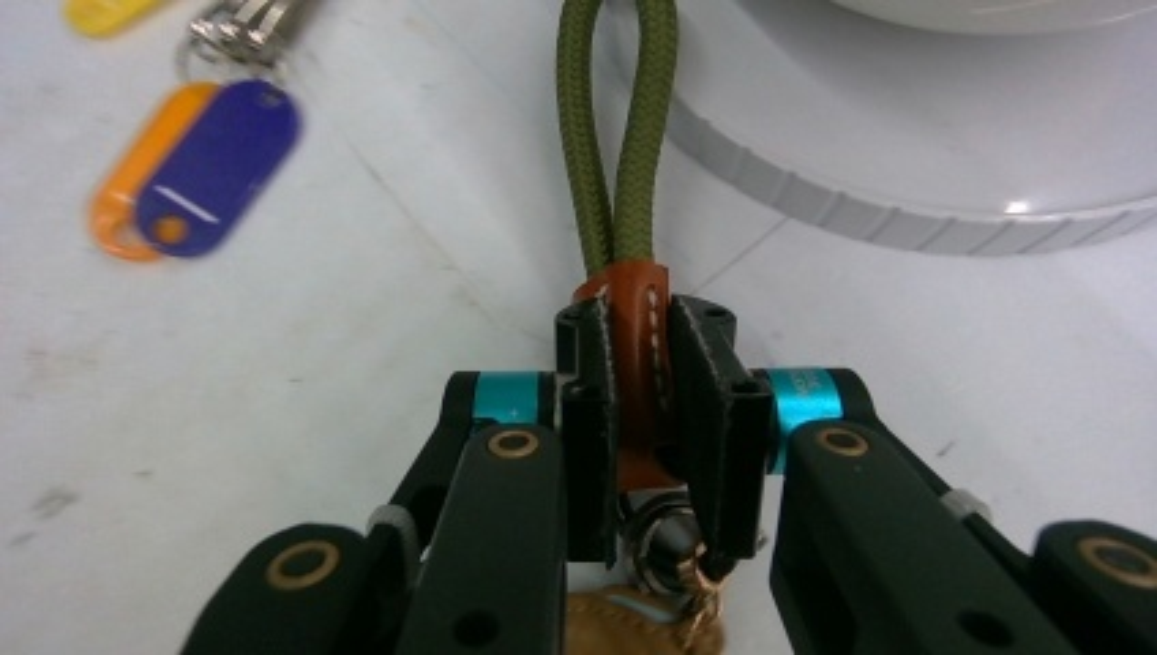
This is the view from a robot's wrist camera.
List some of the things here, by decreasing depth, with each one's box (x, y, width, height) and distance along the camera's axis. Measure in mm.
1. purple key tag: [136, 79, 164, 178]; 138 mm
2. orange key tag: [90, 82, 131, 180]; 138 mm
3. white round plastic base: [669, 0, 488, 254]; 117 mm

